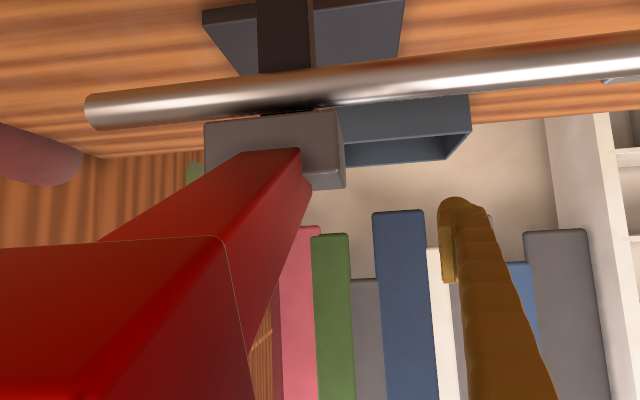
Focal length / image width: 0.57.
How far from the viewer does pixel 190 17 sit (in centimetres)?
30.5

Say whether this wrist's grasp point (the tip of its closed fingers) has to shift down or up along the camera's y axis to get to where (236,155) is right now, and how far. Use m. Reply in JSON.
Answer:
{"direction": "up", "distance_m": 0.047}

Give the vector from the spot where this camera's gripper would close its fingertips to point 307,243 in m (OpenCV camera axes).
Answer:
(-0.069, 0.209, 1.781)

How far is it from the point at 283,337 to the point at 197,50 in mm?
1839

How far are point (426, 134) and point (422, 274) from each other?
156.0 centimetres

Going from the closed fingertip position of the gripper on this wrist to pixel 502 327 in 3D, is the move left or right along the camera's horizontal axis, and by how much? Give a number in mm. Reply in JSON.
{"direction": "right", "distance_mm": 50}

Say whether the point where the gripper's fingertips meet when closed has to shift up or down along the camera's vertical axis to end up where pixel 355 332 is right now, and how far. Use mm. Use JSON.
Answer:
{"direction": "down", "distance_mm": 661}

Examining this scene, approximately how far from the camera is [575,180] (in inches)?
75.40

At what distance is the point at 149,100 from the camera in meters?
0.18

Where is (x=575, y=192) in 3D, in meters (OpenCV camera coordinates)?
(1.330, -0.039, 1.923)

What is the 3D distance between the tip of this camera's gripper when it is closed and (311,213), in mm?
2190

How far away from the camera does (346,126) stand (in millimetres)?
489

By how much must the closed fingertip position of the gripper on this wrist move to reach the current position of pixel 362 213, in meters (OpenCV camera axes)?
(0.272, 0.058, 2.144)

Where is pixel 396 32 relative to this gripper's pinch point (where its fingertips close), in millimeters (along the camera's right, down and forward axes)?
(64, -172, 84)

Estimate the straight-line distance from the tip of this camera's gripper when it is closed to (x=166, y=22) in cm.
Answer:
23.2

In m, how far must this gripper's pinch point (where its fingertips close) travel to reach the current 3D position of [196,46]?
0.24

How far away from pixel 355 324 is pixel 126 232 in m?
1.98

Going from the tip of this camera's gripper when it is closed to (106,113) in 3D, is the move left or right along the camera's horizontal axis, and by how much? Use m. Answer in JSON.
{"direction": "left", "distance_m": 0.110}

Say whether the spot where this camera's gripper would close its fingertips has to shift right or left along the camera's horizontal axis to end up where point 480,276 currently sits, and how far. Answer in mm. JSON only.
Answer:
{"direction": "right", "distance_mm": 57}

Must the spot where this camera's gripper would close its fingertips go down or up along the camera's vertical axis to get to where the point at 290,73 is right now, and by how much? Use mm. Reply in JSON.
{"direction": "up", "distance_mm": 89}
